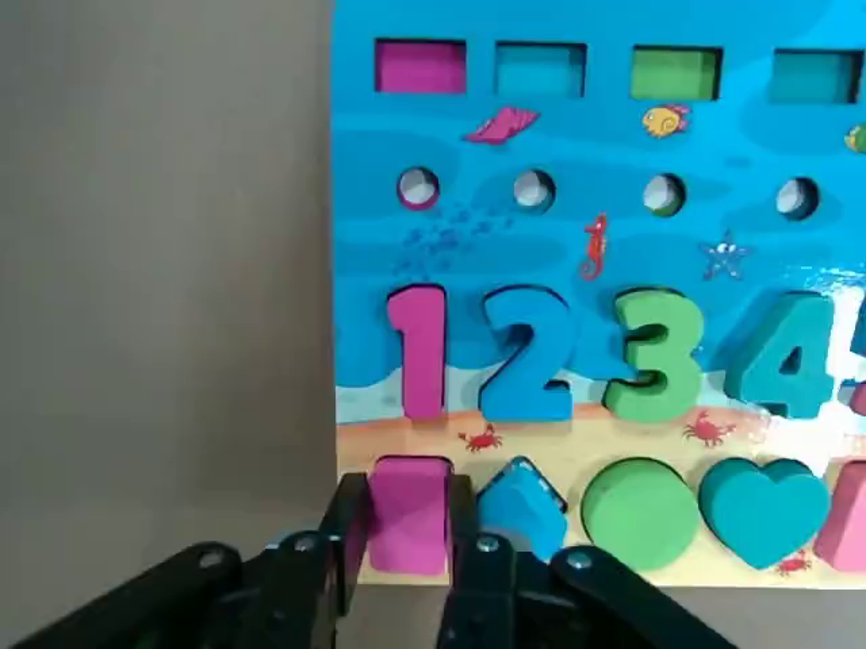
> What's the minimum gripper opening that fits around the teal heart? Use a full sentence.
The real-world width of the teal heart is close to 3.6 cm.
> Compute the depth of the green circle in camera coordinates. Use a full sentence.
Along the camera's viewing axis, the green circle is 15.7 cm out.
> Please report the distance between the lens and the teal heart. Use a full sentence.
The range from the camera to the teal heart is 15.6 cm.
